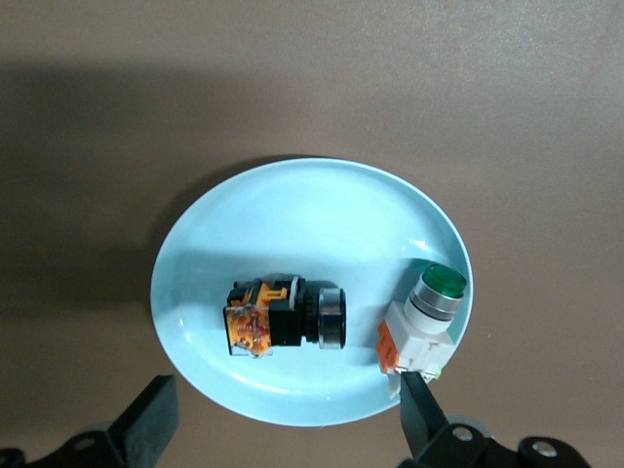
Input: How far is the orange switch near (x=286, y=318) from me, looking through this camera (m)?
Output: 0.203 m
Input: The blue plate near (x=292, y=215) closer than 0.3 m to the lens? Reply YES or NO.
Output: YES
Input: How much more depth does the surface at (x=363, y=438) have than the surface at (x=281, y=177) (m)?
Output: 0.097 m
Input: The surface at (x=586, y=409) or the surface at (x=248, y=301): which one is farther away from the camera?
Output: The surface at (x=586, y=409)
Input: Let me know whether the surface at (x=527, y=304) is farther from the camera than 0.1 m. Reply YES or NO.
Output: YES
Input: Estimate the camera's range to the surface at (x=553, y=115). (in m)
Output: 0.194 m
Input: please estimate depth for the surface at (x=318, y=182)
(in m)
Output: 0.201 m
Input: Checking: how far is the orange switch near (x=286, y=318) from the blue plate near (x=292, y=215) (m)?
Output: 0.056 m
